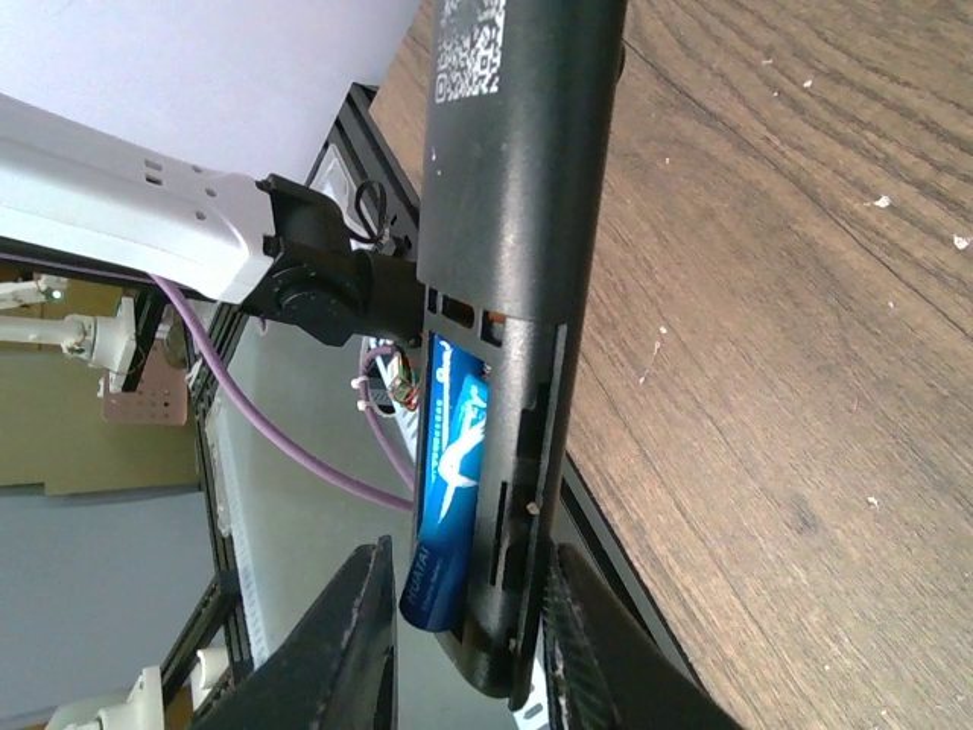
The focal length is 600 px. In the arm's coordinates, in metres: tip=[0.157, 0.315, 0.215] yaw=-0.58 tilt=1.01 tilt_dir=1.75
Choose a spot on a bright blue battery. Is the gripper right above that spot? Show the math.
Bright blue battery: at (446, 502)
Where the gripper would land: (493, 579)
Offset right in the image ≈ 0.001 m
Offset up in the image ≈ 0.013 m
Image right, in the arm's axes = (cos(yaw), sin(yaw)) = (cos(-0.58), sin(-0.58)) = (0.836, -0.548)
Image up, in the arm's axes = (-sin(yaw), cos(yaw)) = (0.548, 0.836)
Move = offset right × image right + offset up × image up = 0.001 × (0.836, -0.548) + 0.013 × (0.548, 0.836) = (0.008, 0.010) m
Target = tip + move = (0.157, 0.315) + (0.008, 0.010) = (0.165, 0.325) m
Length of the move = √(0.008² + 0.010²) = 0.013 m
Lined up (within 0.02 m)? 0.013 < 0.02, so yes
